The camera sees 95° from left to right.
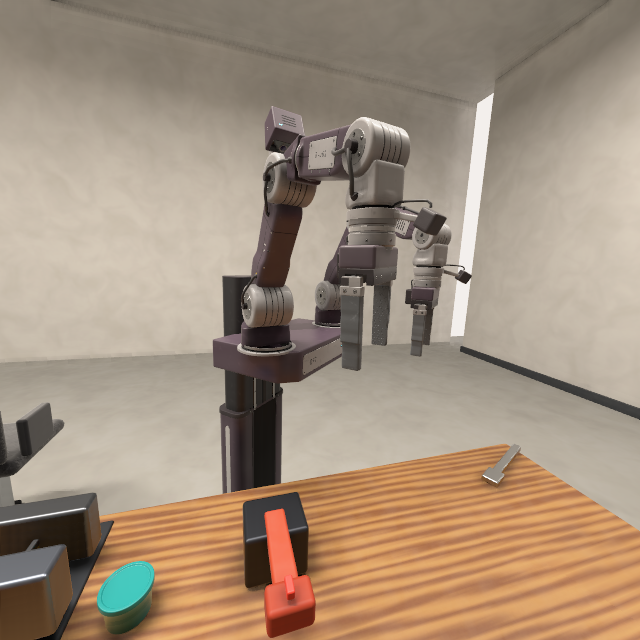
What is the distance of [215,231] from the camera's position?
168.58 inches

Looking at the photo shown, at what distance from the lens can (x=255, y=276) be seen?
0.667 m

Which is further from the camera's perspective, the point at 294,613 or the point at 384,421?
the point at 384,421

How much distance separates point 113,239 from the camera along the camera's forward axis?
12.934ft

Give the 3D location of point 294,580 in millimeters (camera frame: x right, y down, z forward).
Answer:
(-38, 392, 438)

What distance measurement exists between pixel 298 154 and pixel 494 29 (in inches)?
196.05

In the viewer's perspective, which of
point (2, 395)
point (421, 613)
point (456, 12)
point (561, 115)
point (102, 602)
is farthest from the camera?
point (561, 115)

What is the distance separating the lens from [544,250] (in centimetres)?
381.3

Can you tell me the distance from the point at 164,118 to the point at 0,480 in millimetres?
4290

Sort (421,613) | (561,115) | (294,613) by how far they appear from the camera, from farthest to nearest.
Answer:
(561,115) > (421,613) > (294,613)

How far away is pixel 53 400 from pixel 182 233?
2.498 meters

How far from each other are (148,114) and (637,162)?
18.420 feet

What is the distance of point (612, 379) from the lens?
3.151 meters

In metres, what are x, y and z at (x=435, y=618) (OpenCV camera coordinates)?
(0.199, 0.514, 0.502)

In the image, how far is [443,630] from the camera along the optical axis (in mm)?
485

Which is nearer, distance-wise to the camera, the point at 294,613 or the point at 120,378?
the point at 294,613

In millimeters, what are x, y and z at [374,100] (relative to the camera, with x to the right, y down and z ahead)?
(860, -3465, 4596)

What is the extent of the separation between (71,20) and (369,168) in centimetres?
545.6

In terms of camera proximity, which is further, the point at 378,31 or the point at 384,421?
the point at 378,31

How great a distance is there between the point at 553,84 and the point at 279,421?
523.4 cm

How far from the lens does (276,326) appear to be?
0.741 meters

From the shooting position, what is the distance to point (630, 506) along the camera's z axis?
1.777 metres

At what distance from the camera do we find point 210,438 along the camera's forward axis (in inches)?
91.44
